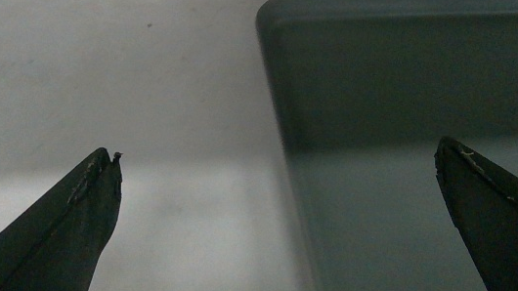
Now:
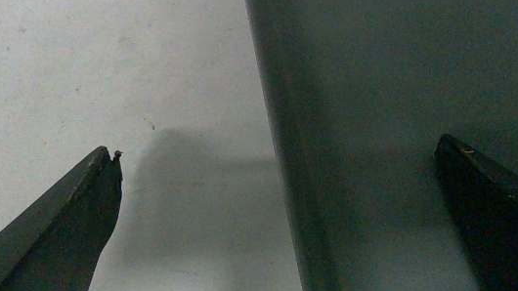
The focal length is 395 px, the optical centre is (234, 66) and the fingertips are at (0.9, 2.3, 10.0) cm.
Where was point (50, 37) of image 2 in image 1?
[138, 54]
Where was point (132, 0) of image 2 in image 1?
[187, 39]
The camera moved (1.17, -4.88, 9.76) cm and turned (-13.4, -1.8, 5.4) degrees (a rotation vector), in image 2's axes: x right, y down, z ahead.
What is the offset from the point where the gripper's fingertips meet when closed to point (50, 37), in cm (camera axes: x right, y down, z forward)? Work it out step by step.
Match in image 1: (138, 54)
Lens distortion: small
Corrected for the turn = (138, 54) rotated by (13.4, 1.8, -5.4) degrees = (143, -31)
Shift in x = 143 - 50 = 93 px
Pixels from centre = 143 - 234 = -91 px
Depth = (focal length * move right - pixels from centre * move ahead) / shift = (395 * 1.17 - (-91) * 9.76) / 93 = (462.15 - (-888.16)) / 93 = 1350.31 / 93 = 14.5 cm
Right of the camera = (x - centre x) * depth / focal length = (50 - 234) * 14.5 / 395 = -6.8 cm
Down from the camera = (y - centre y) * depth / focal length = (37 - 66) * 14.5 / 395 = -1.1 cm
Offset = (right, down, depth) - fingertips = (-6.8, -1.1, 14.5) - (0.9, 2.3, 10.0) = (-7.7, -3.4, 4.5) cm
Is that point where the fingertips would close? no
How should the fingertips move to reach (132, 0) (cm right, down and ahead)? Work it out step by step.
Match in image 1: (187, 39)
Lens distortion: small
Corrected for the turn = (187, 39) rotated by (13.4, 1.8, -5.4) degrees = (191, -52)
Shift in x = 191 - 132 = 59 px
Pixels from centre = 191 - 234 = -43 px
Depth = (focal length * move right - pixels from centre * move ahead) / shift = (395 * 1.17 - (-43) * 9.76) / 59 = (462.15 - (-419.68)) / 59 = 881.83 / 59 = 14.9 cm
Right of the camera = (x - centre x) * depth / focal length = (132 - 234) * 14.9 / 395 = -3.8 cm
Down from the camera = (y - centre y) * depth / focal length = (0 - 66) * 14.9 / 395 = -2.5 cm
Offset = (right, down, depth) - fingertips = (-3.8, -2.5, 14.9) - (0.9, 2.3, 10.0) = (-4.7, -4.8, 4.9) cm
Is that point where the fingertips would close? no
